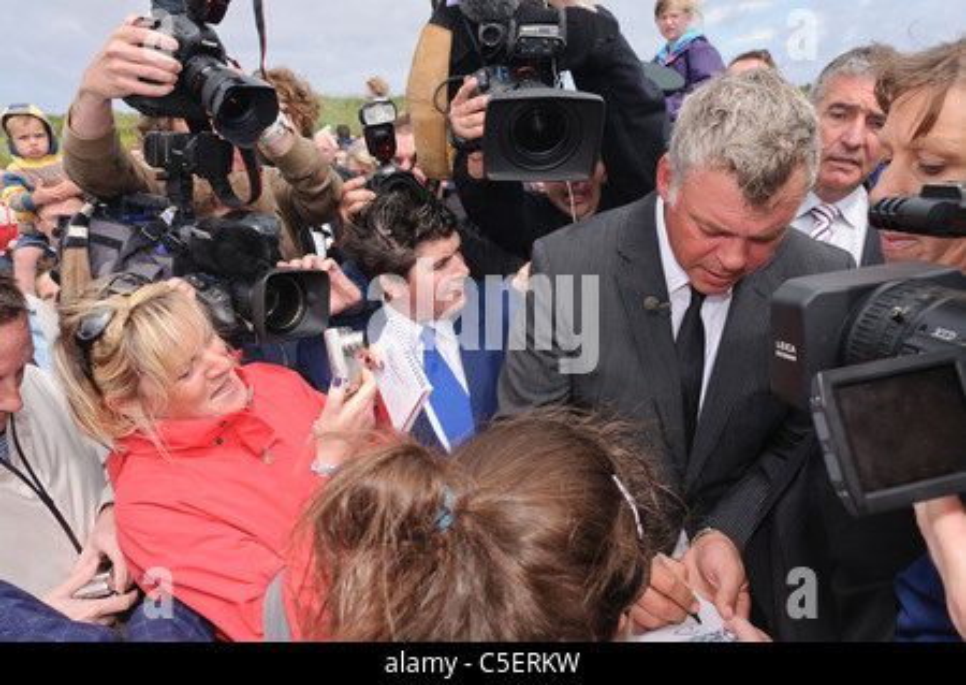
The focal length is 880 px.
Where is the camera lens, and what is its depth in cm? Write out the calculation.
Pixel: (232, 99)
Opposite edges: (192, 63), (267, 127)
Size in the image = √((267 - 192)² + (127 - 63)²) = 99 px
True size ≈ 14.3 cm
Depth = focal length · true size / size in the image = 880 · 14.3 / 99 = 127.1 cm
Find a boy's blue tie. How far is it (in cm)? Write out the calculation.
Pixel: (447, 394)
Opposite edges: (426, 327), (462, 441)
Size in the image = √((462 - 426)² + (441 - 327)²) = 120 px
True size ≈ 21.9 cm
Depth = focal length · true size / size in the image = 880 · 21.9 / 120 = 160.6 cm
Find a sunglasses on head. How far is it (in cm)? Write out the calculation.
Pixel: (101, 318)
Opposite edges: (82, 370), (127, 273)
Size in the image = √((127 - 82)² + (370 - 273)²) = 107 px
True size ≈ 14.7 cm
Depth = focal length · true size / size in the image = 880 · 14.7 / 107 = 120.9 cm
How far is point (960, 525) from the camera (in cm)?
82.9
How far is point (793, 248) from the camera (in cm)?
134.4
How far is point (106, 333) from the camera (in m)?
1.218
